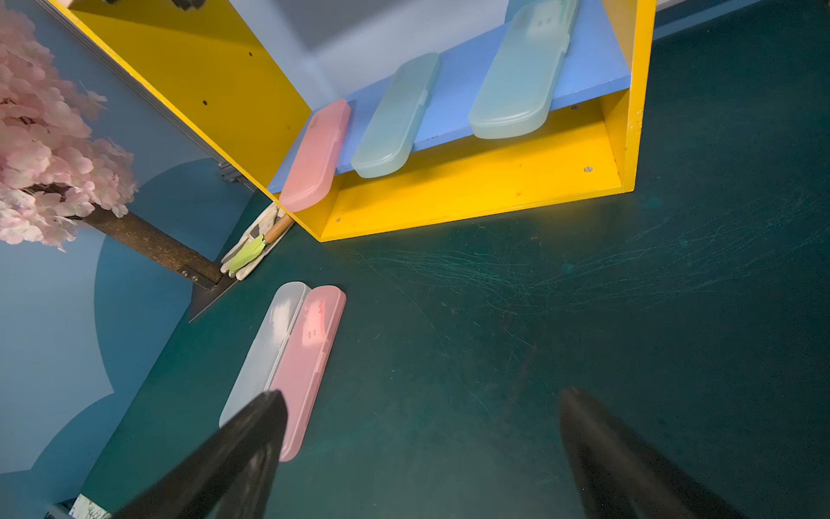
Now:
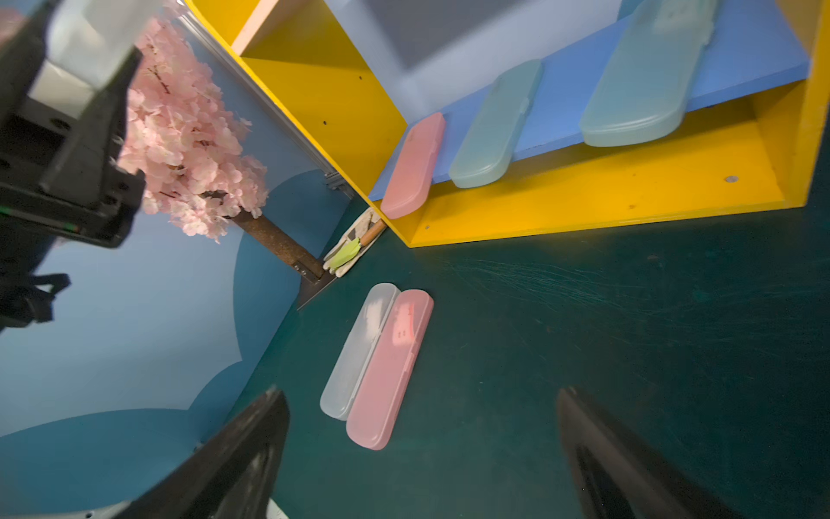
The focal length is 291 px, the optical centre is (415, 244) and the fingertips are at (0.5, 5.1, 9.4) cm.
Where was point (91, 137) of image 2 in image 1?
out of view
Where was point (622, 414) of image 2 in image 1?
[512, 378]
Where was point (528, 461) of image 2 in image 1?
[436, 437]
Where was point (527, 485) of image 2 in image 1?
[435, 460]
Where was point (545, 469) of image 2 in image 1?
[450, 441]
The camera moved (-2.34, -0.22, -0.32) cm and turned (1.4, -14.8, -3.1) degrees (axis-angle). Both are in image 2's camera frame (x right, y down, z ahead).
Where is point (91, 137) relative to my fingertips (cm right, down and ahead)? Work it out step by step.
Same point in image 1: out of view, so can't triangulate
Depth ≈ 16.8 cm
Right of the camera ≈ -18.8 cm
Down from the camera ≈ -5.7 cm
Offset = (right, down, depth) - fingertips = (-18.8, -5.7, 16.8) - (0.5, 5.1, 9.4) = (-19.3, -10.8, 7.4) cm
Would closing now pinch that exact spot? no
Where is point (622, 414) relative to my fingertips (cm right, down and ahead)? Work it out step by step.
Same point in image 1: (512, 378)
Lens distortion: small
Without the rotation = (512, 378) rotated by (-1.4, 14.8, 3.1) degrees = (598, 413)
Disparity in x = 598 - 622 = -24 px
Pixels from centre = 598 - 415 = 183 px
Depth = (focal length · move right - pixels from centre · move ahead) / disparity = (291 · (-2.34) - 183 · (-0.32)) / (-24) = (-680.94 - (-58.56)) / (-24) = -622.38 / (-24) = 25.9 cm
Right of the camera ≈ 18.5 cm
Down from the camera ≈ 14.2 cm
Offset = (right, down, depth) - fingertips = (18.5, 14.2, 25.9) - (0.5, 5.1, 9.4) = (18.0, 9.1, 16.5) cm
Would closing now pinch that exact spot? no
